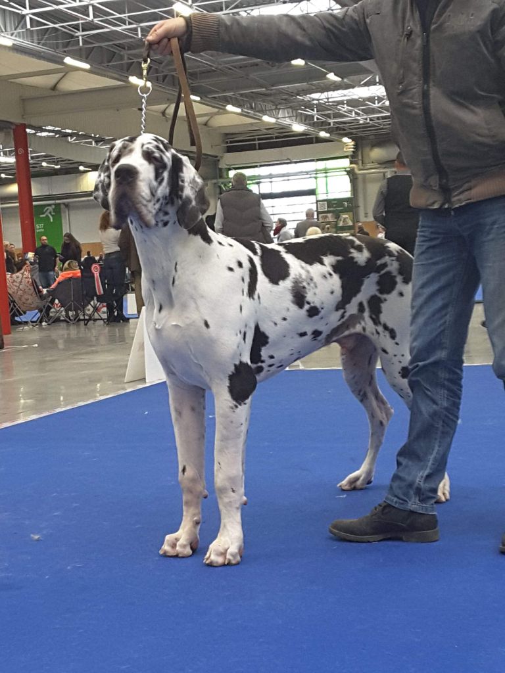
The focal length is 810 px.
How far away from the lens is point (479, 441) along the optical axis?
436 centimetres

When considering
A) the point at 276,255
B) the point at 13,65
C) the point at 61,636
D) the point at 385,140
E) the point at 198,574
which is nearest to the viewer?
the point at 61,636

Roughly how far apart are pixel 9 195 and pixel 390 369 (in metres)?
36.1

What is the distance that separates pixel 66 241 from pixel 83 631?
60.0 ft

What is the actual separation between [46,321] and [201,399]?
14.7 meters

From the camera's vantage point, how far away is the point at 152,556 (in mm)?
2900

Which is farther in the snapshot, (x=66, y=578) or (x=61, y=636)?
(x=66, y=578)

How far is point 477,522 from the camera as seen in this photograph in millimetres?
3088

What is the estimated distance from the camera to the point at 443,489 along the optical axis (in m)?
3.40

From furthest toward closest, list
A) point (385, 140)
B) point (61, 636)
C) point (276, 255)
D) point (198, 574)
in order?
point (385, 140) > point (276, 255) > point (198, 574) > point (61, 636)

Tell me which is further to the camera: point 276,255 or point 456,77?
point 276,255

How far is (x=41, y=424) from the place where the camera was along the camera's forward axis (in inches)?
220

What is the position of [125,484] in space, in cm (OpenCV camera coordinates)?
(-60, 71, 388)

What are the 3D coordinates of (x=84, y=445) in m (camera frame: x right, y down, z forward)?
(-1.00, 0.65, 4.84)

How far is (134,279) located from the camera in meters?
10.3

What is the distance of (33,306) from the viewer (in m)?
16.2

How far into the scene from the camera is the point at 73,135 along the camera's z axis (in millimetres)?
28391

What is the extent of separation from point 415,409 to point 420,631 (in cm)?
96

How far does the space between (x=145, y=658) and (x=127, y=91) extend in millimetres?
20446

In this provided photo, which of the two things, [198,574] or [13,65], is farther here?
[13,65]

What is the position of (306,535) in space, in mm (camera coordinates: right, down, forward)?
(204, 750, 3047)

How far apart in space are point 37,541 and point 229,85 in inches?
813

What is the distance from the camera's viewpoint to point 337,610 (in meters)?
2.33
